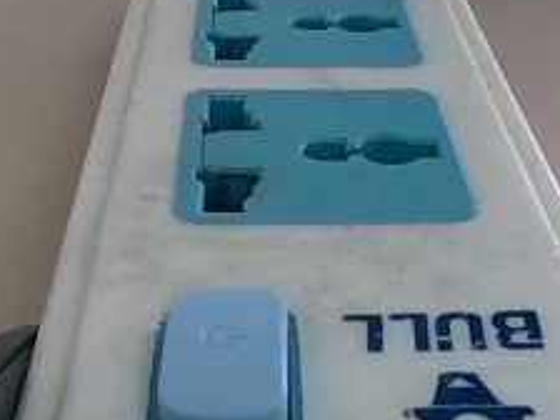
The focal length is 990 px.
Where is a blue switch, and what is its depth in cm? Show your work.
Pixel: (223, 398)
Edge pixels: (156, 372), (291, 372)
Span in pixels = 291 − 156 = 135 px
Actual span ≈ 1.1 cm
Depth = focal length × actual span / span in pixels = 990 × 1.1 / 135 = 8.1 cm
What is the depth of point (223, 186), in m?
0.12
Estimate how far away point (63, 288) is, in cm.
9.7
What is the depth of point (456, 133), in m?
0.12
